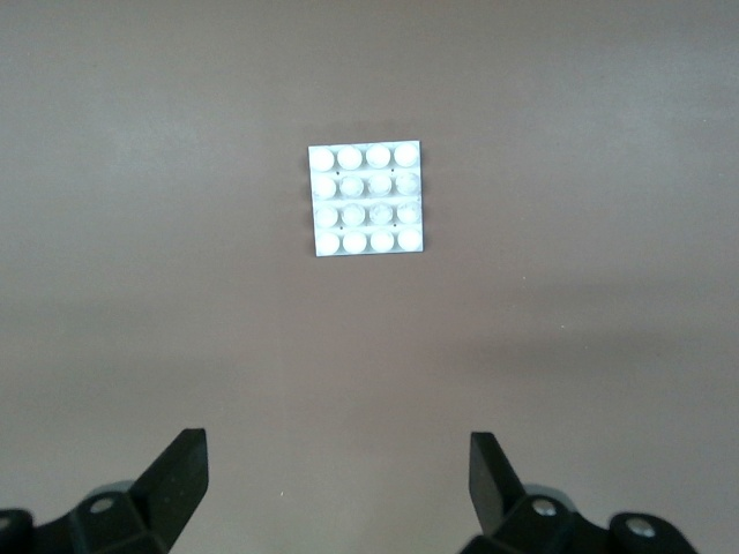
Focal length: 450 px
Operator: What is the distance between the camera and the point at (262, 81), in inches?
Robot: About 19.8 inches
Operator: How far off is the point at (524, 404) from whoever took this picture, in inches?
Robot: About 22.4 inches
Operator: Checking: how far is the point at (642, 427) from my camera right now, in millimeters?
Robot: About 572 millimeters
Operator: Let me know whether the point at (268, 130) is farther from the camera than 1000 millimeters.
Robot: Nope
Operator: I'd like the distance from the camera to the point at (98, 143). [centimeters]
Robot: About 51.9 centimeters
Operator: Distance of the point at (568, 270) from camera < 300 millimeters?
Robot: Nope
